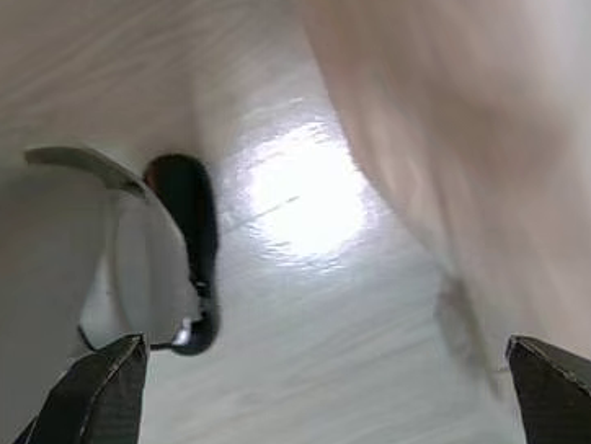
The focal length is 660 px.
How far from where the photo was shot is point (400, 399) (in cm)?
67.8

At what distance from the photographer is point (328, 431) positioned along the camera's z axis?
687mm

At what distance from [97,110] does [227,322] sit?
23.8 cm

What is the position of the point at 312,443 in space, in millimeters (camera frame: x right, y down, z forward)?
(18, 236, 690)

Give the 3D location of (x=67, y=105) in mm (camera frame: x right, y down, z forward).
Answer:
(-196, -100, 571)

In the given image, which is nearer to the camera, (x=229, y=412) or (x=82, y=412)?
(x=82, y=412)

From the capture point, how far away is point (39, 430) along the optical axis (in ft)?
0.26

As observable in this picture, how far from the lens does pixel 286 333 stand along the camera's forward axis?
2.172 ft

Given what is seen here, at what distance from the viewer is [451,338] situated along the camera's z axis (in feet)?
2.17

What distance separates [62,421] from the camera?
0.264ft

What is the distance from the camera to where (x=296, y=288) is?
64.0 centimetres

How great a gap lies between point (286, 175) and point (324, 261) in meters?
0.09

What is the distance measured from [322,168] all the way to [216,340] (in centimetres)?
20.5

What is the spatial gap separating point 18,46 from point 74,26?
0.05 m

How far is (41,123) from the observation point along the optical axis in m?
0.57

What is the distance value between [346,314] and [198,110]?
0.799 feet

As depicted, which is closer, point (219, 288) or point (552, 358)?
point (552, 358)

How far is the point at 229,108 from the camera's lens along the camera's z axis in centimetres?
60.6

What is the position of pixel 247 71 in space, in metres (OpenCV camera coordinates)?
(-0.042, -0.132, 0.591)

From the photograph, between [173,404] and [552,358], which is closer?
[552,358]

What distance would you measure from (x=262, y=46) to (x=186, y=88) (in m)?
0.07
